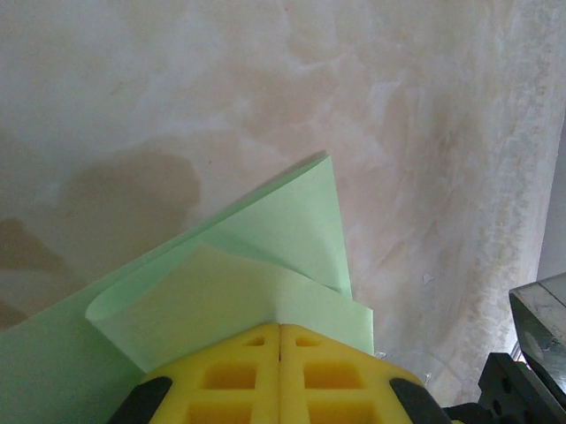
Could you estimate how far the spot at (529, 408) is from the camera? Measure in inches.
Its depth is about 5.7in.
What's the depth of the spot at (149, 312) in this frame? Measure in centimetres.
About 6.8cm from the camera.
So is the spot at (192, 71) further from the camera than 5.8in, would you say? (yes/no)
no
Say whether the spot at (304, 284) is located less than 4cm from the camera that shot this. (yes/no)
no
